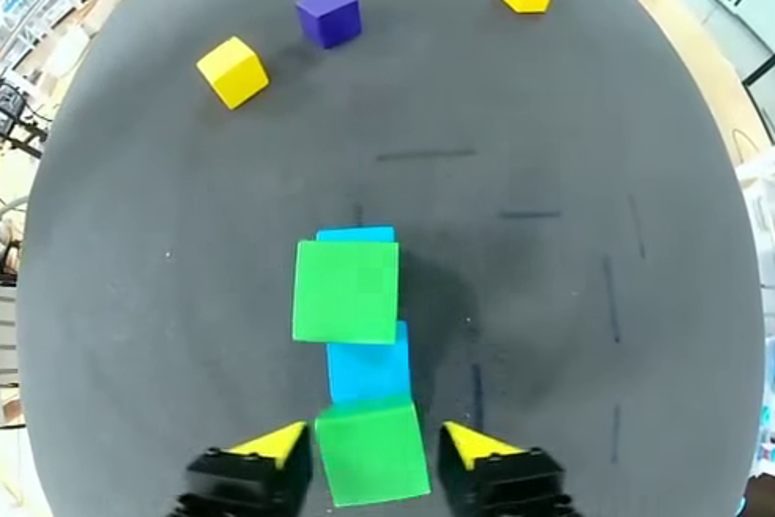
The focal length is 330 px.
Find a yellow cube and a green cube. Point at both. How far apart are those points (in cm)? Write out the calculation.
Yellow cube: at (235, 73), depth ≈ 14.0 cm
Green cube: at (347, 279), depth ≈ 9.4 cm
Offset across the image ≈ 14.5 cm
Depth offset = 14.0 − 9.4 = 4.6 cm
Distance = √(offset across the image² + depth offset²) = √(14.5² + 4.6²) = 15.2 cm
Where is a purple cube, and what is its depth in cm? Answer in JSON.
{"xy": [325, 26], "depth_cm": 14.5}
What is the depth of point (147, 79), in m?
0.169
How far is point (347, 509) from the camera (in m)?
0.145
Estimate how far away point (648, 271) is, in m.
0.150
